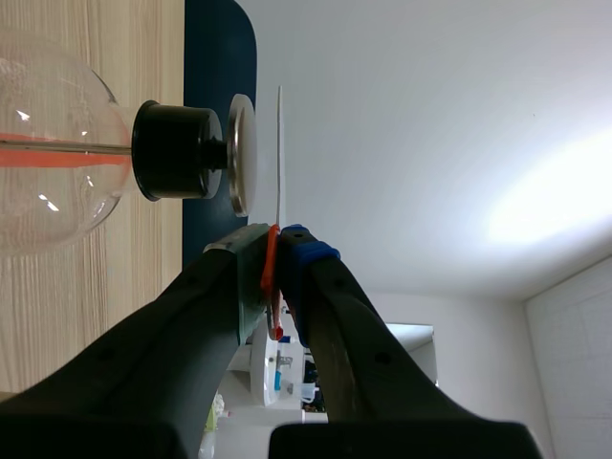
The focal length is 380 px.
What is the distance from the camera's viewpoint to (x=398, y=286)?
7.942ft

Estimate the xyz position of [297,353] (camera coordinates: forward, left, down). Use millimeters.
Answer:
(2404, 89, 810)

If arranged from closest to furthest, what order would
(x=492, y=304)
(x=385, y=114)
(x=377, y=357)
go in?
(x=377, y=357)
(x=385, y=114)
(x=492, y=304)

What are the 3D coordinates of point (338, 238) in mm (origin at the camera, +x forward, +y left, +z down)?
(1890, -133, 56)

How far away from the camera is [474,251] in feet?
6.270

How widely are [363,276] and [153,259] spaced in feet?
6.431

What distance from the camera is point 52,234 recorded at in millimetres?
144

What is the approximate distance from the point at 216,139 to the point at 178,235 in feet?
1.296

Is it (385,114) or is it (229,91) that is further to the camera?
(385,114)

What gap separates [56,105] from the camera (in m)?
0.129

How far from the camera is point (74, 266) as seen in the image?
0.935 ft

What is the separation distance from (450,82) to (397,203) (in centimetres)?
62.0

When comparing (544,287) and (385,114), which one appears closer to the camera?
(385,114)

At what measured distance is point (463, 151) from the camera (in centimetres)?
127.9

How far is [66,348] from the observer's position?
0.923ft

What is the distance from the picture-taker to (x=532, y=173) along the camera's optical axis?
4.434 ft

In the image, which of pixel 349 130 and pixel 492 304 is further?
pixel 492 304

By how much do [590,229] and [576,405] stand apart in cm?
103.8

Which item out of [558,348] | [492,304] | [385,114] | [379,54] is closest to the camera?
[379,54]

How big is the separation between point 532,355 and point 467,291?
0.587 m

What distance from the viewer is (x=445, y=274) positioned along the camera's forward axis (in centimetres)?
221.2

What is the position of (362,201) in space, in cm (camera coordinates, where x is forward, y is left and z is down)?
(157.9, -21.5, -11.0)

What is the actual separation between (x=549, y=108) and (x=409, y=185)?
524mm
